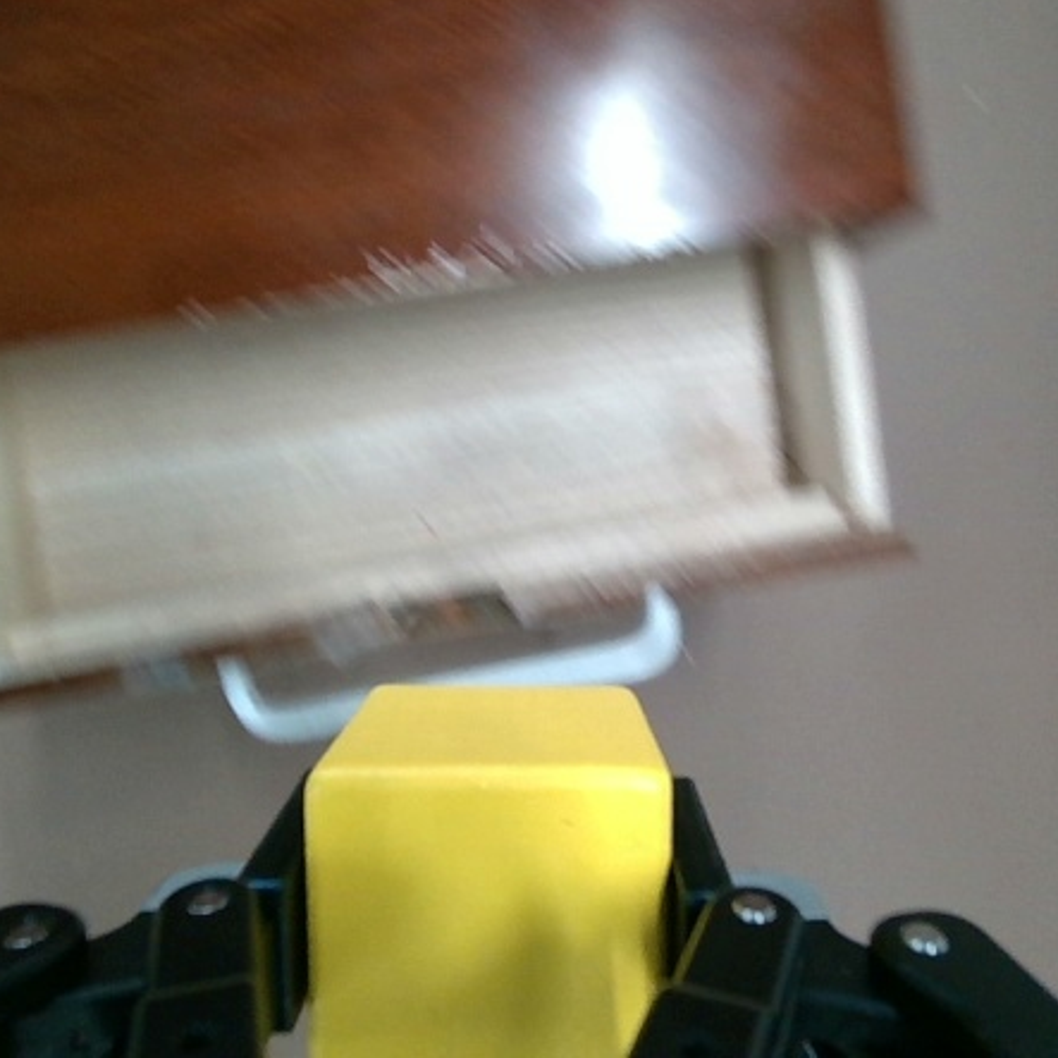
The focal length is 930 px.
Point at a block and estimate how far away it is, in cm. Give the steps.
Position in the image: (490, 825)
Opposite edges: (309, 871), (667, 871)
Span in pixels = 667 - 309 = 358 px
Actual span ~ 5.0 cm
Distance from the camera = focal length * actual span / span in pixels = 930 * 5.0 / 358 = 13.0 cm
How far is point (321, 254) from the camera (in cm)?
27.9
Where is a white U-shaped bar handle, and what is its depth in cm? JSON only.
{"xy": [643, 653], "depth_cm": 35.4}
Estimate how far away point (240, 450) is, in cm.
36.1
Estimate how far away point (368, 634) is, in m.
0.308
